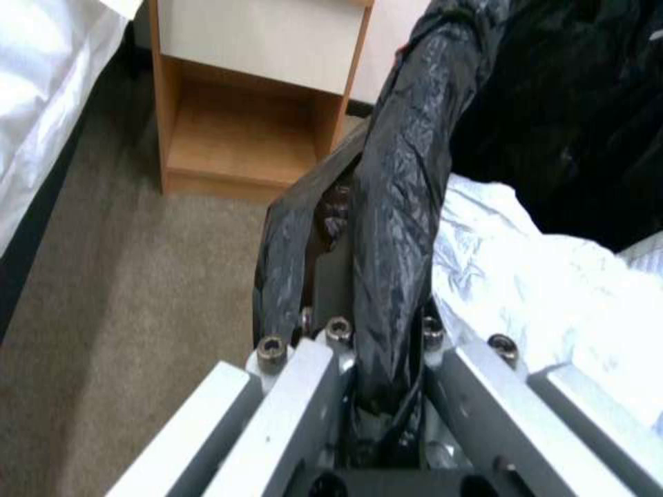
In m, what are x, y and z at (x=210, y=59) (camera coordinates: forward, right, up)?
(0.621, -0.222, 0.261)

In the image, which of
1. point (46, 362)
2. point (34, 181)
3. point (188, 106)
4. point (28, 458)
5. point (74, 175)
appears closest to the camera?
point (34, 181)

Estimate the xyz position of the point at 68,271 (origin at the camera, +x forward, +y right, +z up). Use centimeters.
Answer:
(63.9, -50.4, -3.7)

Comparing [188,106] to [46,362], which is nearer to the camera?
[46,362]

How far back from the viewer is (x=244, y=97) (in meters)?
0.960

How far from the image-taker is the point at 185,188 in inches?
32.04

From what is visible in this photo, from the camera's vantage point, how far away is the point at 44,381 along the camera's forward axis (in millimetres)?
543

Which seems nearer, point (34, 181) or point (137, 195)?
point (34, 181)

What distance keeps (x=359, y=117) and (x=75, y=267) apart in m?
0.893

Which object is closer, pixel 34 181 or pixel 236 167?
pixel 34 181

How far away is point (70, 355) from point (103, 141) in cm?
42.8

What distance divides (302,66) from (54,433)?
2.071ft

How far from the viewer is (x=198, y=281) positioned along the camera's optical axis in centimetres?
71.7

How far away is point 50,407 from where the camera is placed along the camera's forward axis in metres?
0.530

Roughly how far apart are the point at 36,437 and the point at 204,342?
0.263 meters

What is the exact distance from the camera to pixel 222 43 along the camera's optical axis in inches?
23.98

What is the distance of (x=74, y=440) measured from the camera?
0.519 m

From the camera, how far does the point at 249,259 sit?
0.781 m

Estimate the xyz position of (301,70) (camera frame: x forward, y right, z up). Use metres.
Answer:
(0.670, -0.059, 0.264)

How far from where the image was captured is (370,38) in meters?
1.045

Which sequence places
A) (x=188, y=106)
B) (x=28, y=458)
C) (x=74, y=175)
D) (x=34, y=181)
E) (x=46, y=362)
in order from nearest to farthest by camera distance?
(x=34, y=181) → (x=28, y=458) → (x=46, y=362) → (x=74, y=175) → (x=188, y=106)

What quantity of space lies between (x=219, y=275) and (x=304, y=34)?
1.350 feet

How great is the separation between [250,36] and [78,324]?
1.640ft
